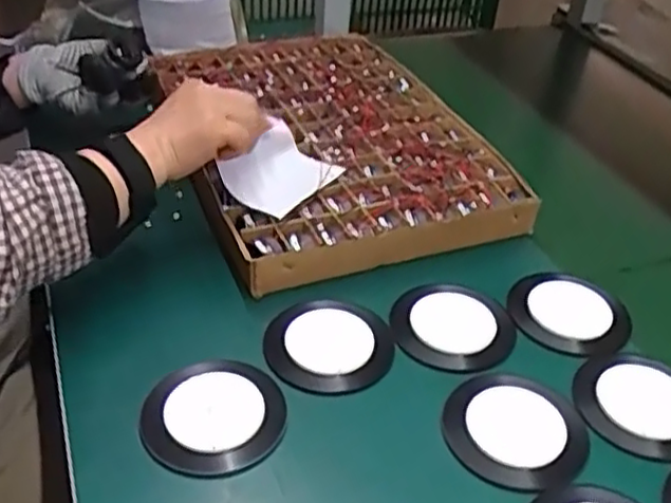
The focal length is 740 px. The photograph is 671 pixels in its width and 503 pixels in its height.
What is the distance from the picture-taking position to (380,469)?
501 mm

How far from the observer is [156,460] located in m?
0.494

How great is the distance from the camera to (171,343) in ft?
1.940

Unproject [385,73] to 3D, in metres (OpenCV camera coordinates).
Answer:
(0.062, -0.220, 0.922)

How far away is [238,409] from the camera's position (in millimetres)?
522

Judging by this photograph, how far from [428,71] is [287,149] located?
0.682m

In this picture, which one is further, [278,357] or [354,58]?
[354,58]

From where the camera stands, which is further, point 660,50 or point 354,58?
point 660,50

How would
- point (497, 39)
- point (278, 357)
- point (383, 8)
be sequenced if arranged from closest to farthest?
point (278, 357) < point (497, 39) < point (383, 8)

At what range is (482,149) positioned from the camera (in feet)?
2.577

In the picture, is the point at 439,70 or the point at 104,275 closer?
the point at 104,275

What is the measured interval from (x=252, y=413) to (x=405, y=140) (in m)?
0.367

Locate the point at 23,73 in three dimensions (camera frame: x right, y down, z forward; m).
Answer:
(-0.351, -0.200, 0.839)

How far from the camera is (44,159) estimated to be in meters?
0.538

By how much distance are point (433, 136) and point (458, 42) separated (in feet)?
1.879

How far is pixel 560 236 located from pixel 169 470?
1.036 metres

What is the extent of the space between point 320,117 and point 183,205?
7.49 inches

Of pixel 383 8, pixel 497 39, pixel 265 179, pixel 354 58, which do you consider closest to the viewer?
pixel 265 179

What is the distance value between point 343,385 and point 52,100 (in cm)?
46.5

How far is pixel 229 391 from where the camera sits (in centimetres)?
53.0

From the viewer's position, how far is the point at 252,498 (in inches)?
18.76

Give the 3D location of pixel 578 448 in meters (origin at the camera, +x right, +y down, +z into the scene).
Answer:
(0.169, 0.137, 0.513)

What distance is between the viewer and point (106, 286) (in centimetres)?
62.4
